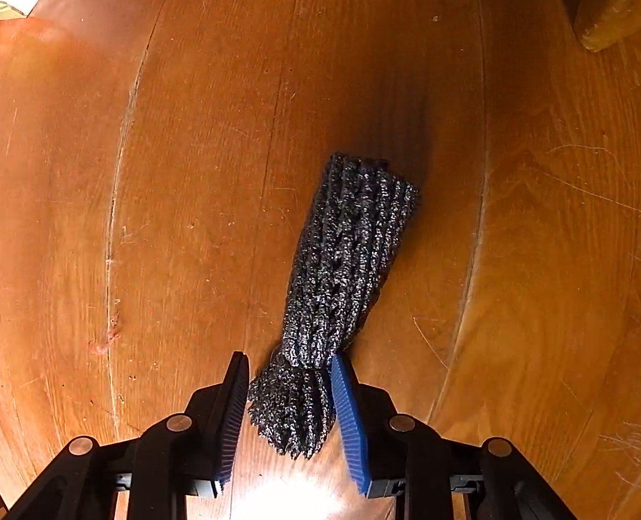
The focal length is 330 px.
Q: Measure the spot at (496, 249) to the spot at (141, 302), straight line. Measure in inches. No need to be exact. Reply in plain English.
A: Just about 7 inches.
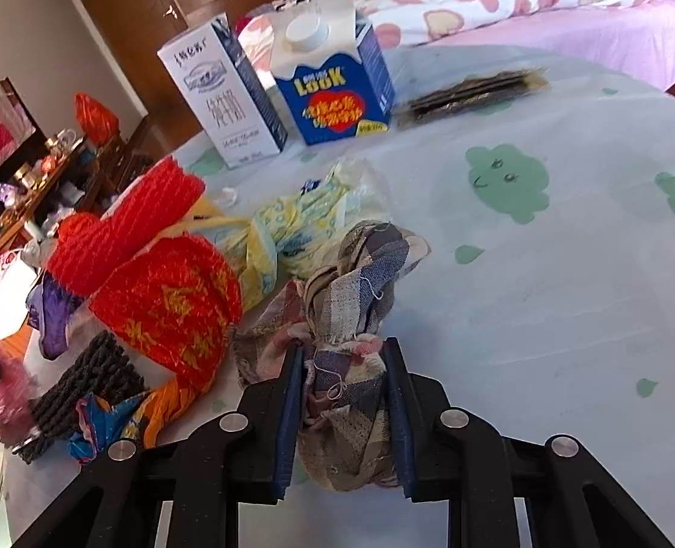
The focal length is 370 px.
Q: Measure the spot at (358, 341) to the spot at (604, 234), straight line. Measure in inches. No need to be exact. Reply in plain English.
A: Just about 5 inches.
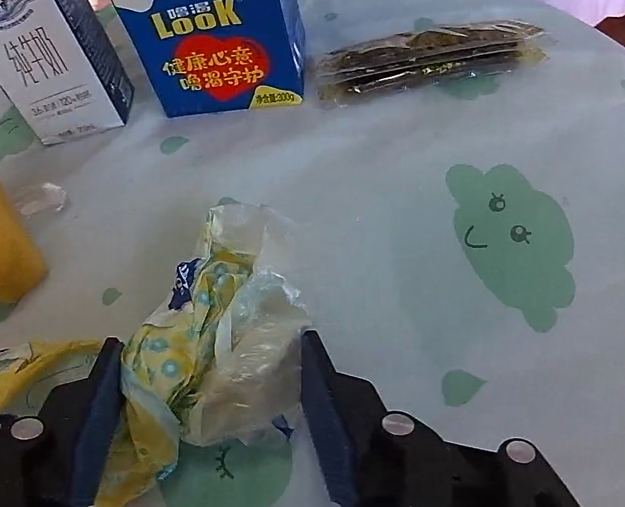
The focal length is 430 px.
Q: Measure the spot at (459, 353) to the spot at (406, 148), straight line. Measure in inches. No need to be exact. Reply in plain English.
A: Just about 3 inches.
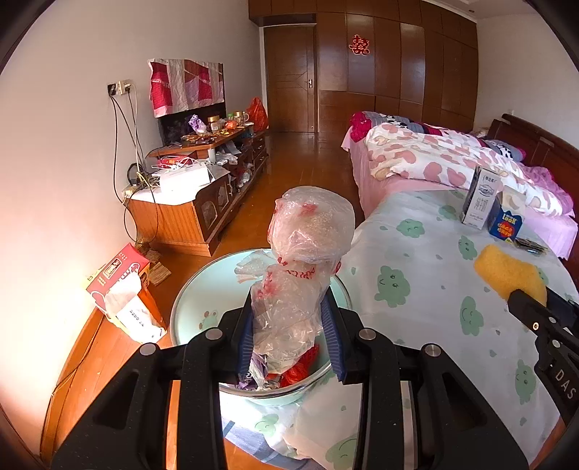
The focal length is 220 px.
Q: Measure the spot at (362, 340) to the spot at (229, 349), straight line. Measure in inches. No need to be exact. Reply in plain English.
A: Just about 2 inches.
